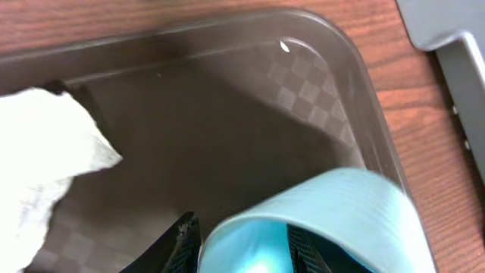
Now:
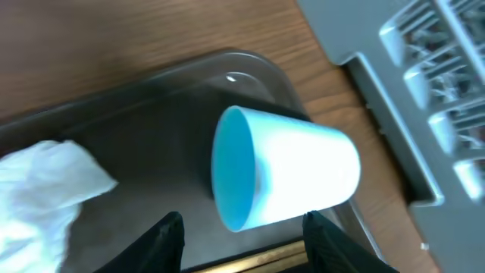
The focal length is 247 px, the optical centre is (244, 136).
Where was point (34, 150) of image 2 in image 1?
[21, 97]
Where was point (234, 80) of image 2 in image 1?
[287, 48]
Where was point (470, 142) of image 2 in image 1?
out of view
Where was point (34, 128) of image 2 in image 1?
[30, 72]
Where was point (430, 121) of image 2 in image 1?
out of view
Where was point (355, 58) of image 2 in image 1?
[458, 40]
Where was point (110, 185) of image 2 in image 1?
[112, 160]
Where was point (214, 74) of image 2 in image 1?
[262, 37]
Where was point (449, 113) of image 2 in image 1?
out of view
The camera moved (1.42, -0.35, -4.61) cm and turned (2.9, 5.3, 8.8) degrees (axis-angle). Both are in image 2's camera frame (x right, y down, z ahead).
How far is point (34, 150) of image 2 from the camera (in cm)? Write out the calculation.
In image 1: (21, 97)
Lens distortion: small
Without the rotation = (21, 97) rotated by (-2.9, -5.3, -8.8) degrees = (-26, 146)
Disparity in x = -26 − 34 = -60 px
Pixels from centre = -26 − 244 = -270 px
Depth = (focal length × move right − pixels from centre × move ahead) / disparity = (247 × 1.42 − (-270) × (-4.61)) / (-60) = (350.74 − 1244.7) / (-60) = -893.96 / (-60) = 14.9 cm
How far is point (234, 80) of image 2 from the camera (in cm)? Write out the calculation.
In image 1: (287, 48)
Lens distortion: small
Without the rotation = (287, 48) rotated by (-2.9, -5.3, -8.8) degrees = (251, 59)
Disparity in y = 59 − 80 = -21 px
Pixels from centre = 59 − 136 = -77 px
Depth = (focal length × move down − pixels from centre × move ahead) / disparity = (247 × (-0.35) − (-77) × (-4.61)) / (-21) = (-86.45 − 354.97) / (-21) = -441.42 / (-21) = 21.0 cm
